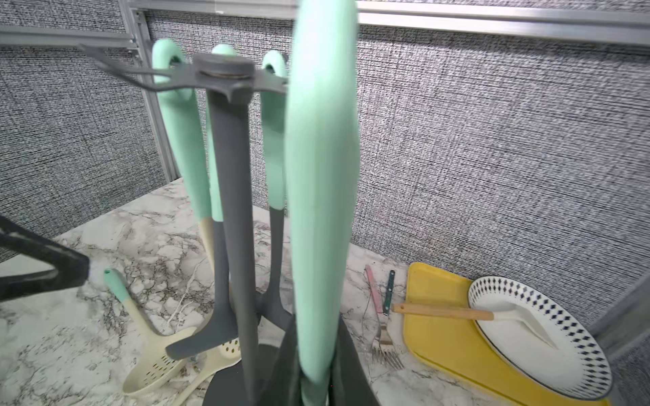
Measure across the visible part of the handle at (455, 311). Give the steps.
Physical size: about 18.2 cm
Edge pixels: (392, 307), (493, 315)
Size in pixels = sqrt((493 - 392)^2 + (315 - 307)^2) = 101 px
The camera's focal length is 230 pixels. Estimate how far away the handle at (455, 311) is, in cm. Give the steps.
Depth = focal length * physical size / size in pixels = 230 * 18.2 / 101 = 41.4 cm
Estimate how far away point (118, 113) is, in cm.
66.4
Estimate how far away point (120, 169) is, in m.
0.708
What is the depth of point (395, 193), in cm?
53.8
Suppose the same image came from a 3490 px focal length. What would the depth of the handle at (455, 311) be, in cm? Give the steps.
Depth = focal length * physical size / size in pixels = 3490 * 18.2 / 101 = 628.9 cm
